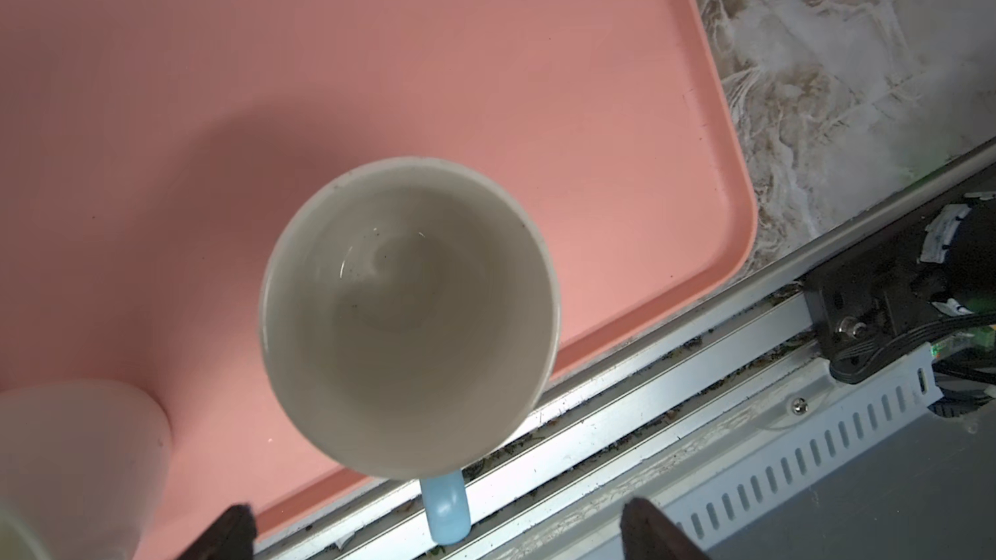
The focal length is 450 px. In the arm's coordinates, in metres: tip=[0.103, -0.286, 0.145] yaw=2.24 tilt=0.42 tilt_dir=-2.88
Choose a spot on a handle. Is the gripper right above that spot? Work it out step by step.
Handle: at (448, 512)
Where the gripper would land: (409, 457)
Gap right in the image ≈ 0.013 m
Gap up in the image ≈ -0.021 m
Image right, in the arm's axes = (cos(yaw), sin(yaw)) = (cos(2.24), sin(2.24)) = (-0.620, 0.784)
Image up, in the arm's axes = (-sin(yaw), cos(yaw)) = (-0.784, -0.620)
Move = gap right * image right + gap up * image up = 0.013 * (-0.620, 0.784) + (-0.021) * (-0.784, -0.620) = (0.008, 0.023) m
Target = tip + move = (0.103, -0.286) + (0.008, 0.023) = (0.111, -0.263) m
Length of the move = sqrt(0.008^2 + 0.023^2) = 0.024 m
Lined up (within 0.02 m)? 0.024 >= 0.02, so no
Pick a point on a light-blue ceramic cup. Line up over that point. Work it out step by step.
Light-blue ceramic cup: at (410, 314)
Where the gripper would land: (409, 457)
Gap right in the image ≈ 0.014 m
Gap up in the image ≈ 0.024 m
Image right, in the arm's axes = (cos(yaw), sin(yaw)) = (cos(2.24), sin(2.24)) = (-0.620, 0.784)
Image up, in the arm's axes = (-sin(yaw), cos(yaw)) = (-0.784, -0.620)
Move = gap right * image right + gap up * image up = 0.014 * (-0.620, 0.784) + 0.024 * (-0.784, -0.620) = (-0.027, -0.004) m
Target = tip + move = (0.103, -0.286) + (-0.027, -0.004) = (0.076, -0.290) m
Length of the move = sqrt((-0.027)^2 + (-0.004)^2) = 0.027 m
Lined up before the move (within 0.02 m)? 0.027 >= 0.02, so no
